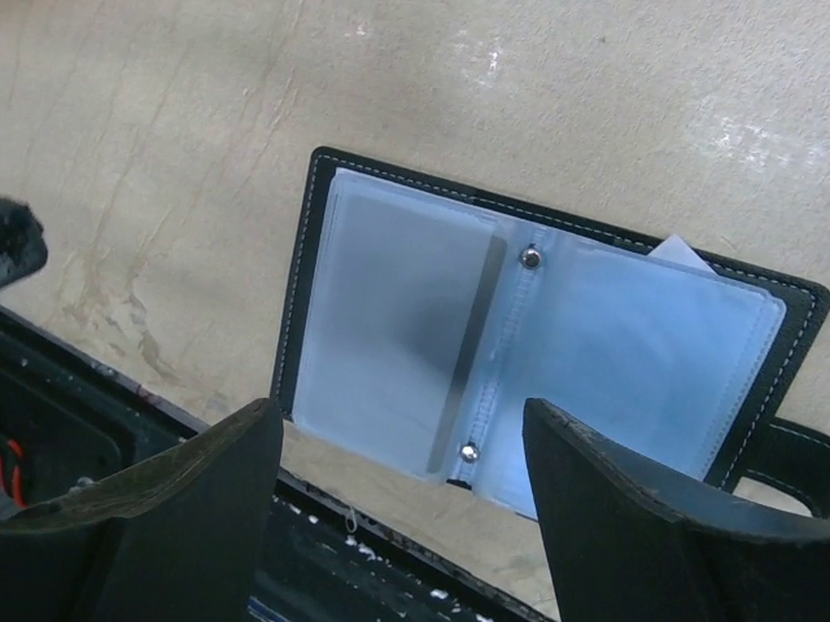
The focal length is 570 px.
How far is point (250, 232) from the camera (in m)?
0.209
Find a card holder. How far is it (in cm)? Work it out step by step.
Location: (479, 301)
Edge pixels: (287, 293), (772, 427)
Span in the image = √((772 − 287)² + (427 − 293)²) = 503 px
True span ≈ 16.0 cm
Depth = focal length × true span / span in the image = 570 × 16.0 / 503 = 18.1 cm
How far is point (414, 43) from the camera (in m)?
0.170
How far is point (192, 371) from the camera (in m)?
0.238
